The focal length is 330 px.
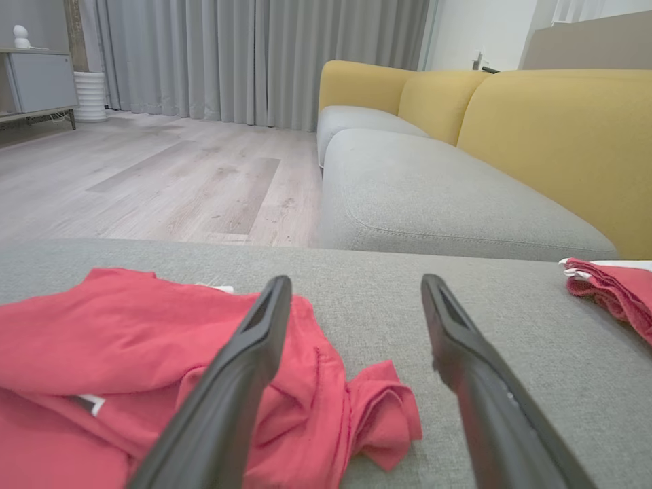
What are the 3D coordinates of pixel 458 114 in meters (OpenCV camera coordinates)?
(0.627, -0.615, 1.538)

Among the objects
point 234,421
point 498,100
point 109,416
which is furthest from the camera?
point 498,100

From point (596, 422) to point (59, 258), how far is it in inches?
17.45

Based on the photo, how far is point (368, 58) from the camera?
325.5cm

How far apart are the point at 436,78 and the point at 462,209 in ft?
5.236

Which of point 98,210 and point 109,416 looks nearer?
point 109,416

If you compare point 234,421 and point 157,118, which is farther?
point 157,118

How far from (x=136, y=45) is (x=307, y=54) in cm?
153.7

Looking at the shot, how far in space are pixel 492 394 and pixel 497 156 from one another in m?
1.293

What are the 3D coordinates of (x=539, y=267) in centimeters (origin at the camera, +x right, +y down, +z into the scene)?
(24.8, 2.6, 36.2)

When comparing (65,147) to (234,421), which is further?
(65,147)

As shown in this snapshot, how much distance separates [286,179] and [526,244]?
1470 millimetres

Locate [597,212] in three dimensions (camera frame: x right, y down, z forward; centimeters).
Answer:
(62.5, -7.6, 70.7)

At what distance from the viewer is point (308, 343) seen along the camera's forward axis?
19.7 cm

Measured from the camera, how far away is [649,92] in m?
0.634

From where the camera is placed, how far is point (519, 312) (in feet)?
0.886

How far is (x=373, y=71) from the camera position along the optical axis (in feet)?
8.357

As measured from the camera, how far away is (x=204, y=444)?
0.056 m

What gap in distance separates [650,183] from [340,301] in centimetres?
73.1

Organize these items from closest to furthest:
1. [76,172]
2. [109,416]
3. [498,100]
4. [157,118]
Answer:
[109,416] < [498,100] < [76,172] < [157,118]

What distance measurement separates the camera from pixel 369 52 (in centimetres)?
323.0

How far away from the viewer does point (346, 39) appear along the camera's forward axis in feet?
10.443

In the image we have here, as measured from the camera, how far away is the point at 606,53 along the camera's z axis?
108.2 cm
